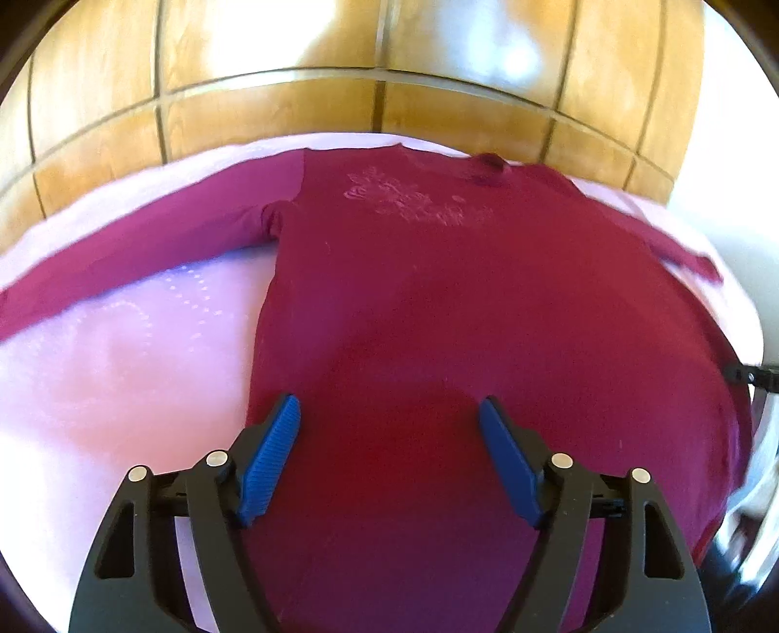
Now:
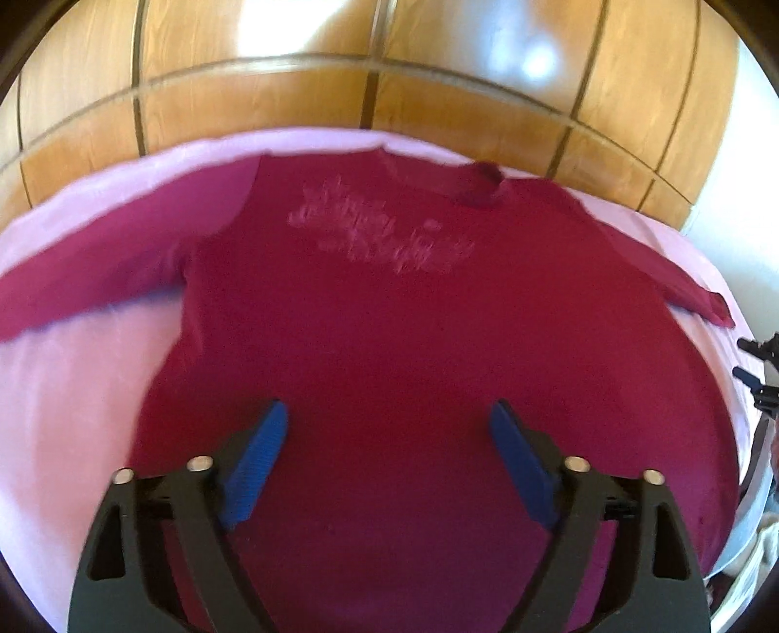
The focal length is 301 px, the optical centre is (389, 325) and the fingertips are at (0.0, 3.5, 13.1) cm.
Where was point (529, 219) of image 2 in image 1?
[528, 194]
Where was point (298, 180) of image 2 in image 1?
[341, 168]
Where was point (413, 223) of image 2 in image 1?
[443, 197]
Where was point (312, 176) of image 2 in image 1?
[352, 165]
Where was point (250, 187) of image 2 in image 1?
[302, 171]
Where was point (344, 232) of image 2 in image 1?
[393, 203]
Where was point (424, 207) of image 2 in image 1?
[448, 186]
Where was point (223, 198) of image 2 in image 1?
[281, 180]
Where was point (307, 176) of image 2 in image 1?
[348, 165]
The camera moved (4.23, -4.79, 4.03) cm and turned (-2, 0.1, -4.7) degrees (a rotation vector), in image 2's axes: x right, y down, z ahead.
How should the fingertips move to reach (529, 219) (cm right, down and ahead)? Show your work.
Match in image 1: (528, 194)
Lens distortion: too large to triangulate
Estimated depth ≈ 25.8 cm
Right of the camera ≈ 13.6 cm
Down from the camera ≈ -10.3 cm
Offset = (right, down, depth) - fingertips = (13.6, -10.3, 25.8) - (0.0, 3.5, 13.1) = (13.6, -13.8, 12.7) cm
Would closing now pinch that exact spot? no
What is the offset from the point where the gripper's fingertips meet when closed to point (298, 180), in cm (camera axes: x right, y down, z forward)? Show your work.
Match in image 1: (341, 168)
Lens distortion: too large to triangulate
Estimated depth ≈ 22.3 cm
Right of the camera ≈ -7.6 cm
Down from the camera ≈ -12.1 cm
Offset = (right, down, depth) - fingertips = (-7.6, -12.1, 22.3) - (0.0, 3.5, 13.1) = (-7.6, -15.6, 9.2) cm
Would closing now pinch that exact spot? no
